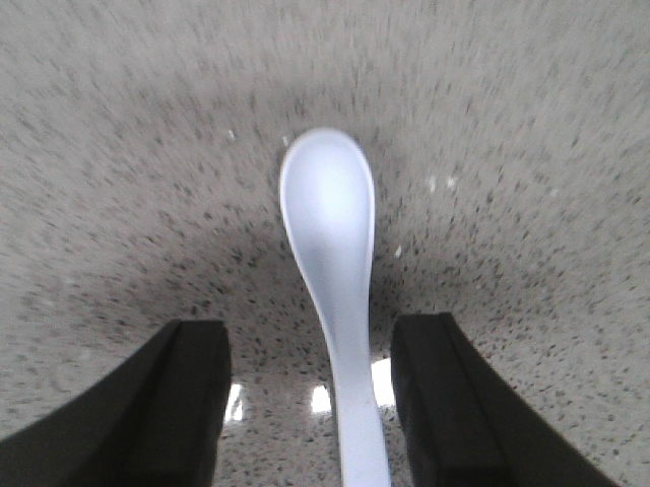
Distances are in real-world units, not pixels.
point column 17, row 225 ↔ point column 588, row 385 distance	25 centimetres.
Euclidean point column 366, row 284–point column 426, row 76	10 centimetres.
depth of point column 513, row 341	22 centimetres.
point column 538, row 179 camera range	22 centimetres.
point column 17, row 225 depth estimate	21 centimetres.
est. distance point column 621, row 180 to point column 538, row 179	4 centimetres.
